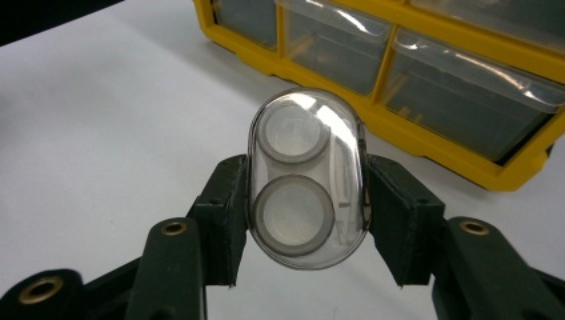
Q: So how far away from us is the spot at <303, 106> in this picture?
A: It's about 9.0 centimeters away.
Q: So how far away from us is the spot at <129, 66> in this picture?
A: It's about 37.2 centimeters away.
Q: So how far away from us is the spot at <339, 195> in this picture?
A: It's about 8.2 centimeters away.
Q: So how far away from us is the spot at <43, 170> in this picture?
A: It's about 27.2 centimeters away.
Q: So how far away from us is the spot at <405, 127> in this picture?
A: It's about 26.2 centimeters away.
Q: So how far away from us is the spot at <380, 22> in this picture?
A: It's about 22.1 centimeters away.
